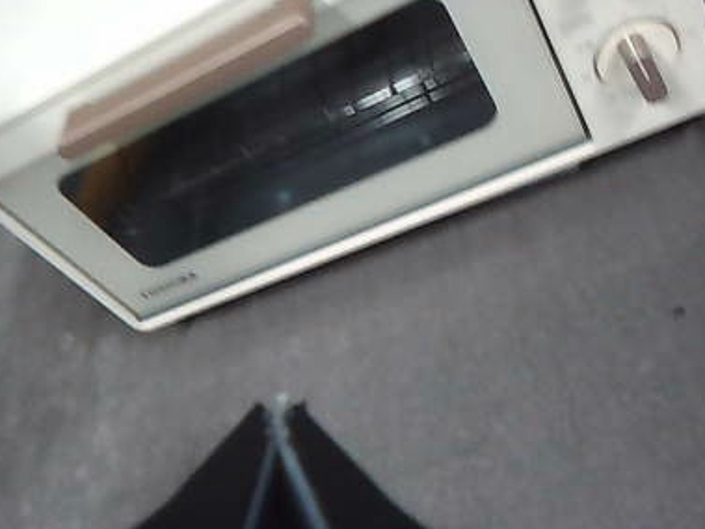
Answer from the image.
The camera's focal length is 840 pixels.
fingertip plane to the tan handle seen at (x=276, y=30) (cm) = 24
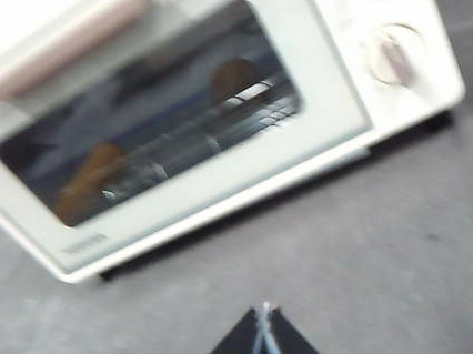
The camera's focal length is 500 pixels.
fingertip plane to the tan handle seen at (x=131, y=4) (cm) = 19
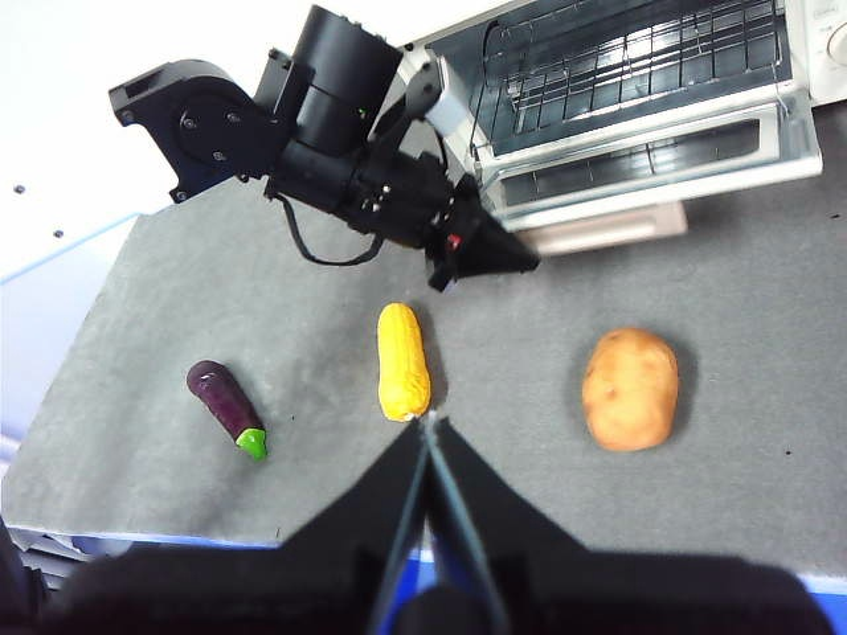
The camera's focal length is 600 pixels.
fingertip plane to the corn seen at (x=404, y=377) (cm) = 35
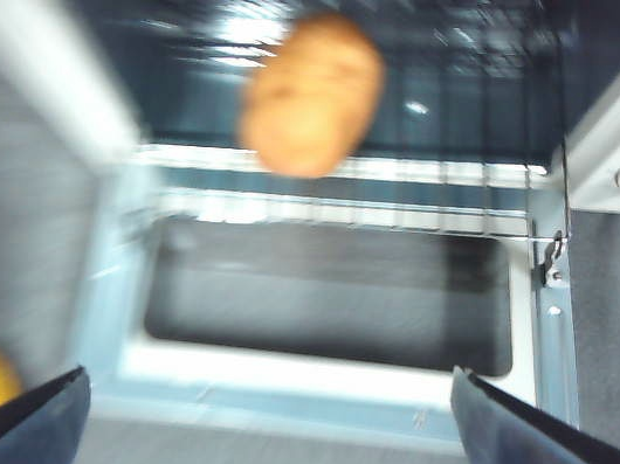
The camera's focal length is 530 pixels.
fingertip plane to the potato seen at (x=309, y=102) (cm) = 14
